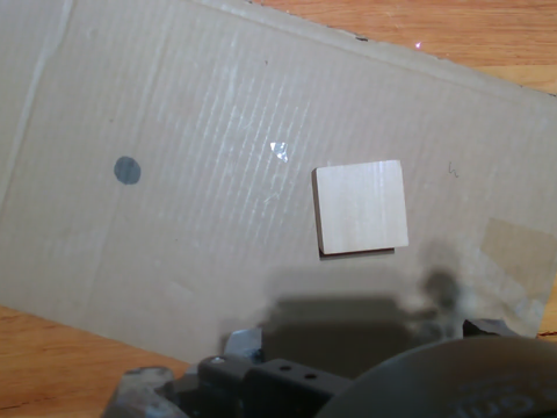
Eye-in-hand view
required jaw opening for the block: 6.0 cm
range to the block: 36.0 cm
est. distance the block located at <357, 189> to the cardboard located at <231, 93>: 13.4 cm
